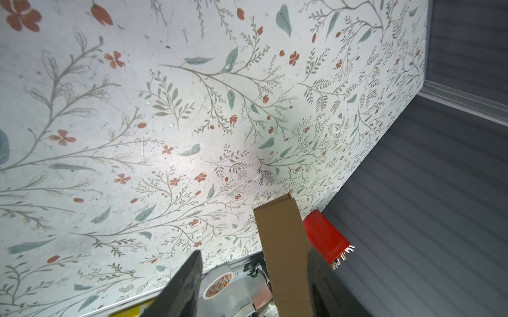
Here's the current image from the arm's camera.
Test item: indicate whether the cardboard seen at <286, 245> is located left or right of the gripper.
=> Right
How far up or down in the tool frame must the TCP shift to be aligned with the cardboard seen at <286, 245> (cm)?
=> 8.0 cm down
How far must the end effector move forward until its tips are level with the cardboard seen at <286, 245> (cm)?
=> ~7.4 cm
